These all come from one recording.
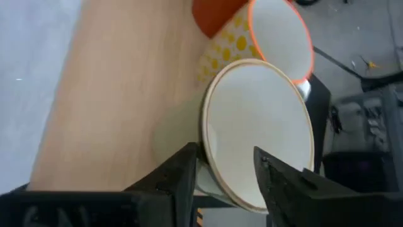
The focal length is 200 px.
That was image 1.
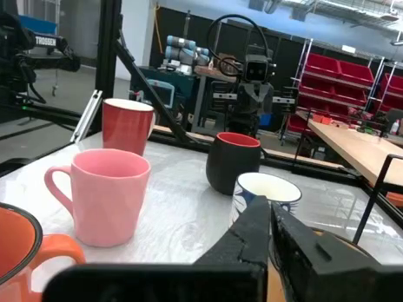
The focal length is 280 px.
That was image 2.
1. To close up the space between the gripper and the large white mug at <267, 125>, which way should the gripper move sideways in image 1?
Right.
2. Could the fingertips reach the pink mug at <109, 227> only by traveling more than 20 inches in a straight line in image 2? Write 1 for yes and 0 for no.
0
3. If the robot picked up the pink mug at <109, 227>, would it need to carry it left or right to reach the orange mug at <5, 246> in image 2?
Left.
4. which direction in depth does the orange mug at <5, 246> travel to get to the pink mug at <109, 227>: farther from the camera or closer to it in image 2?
Farther.
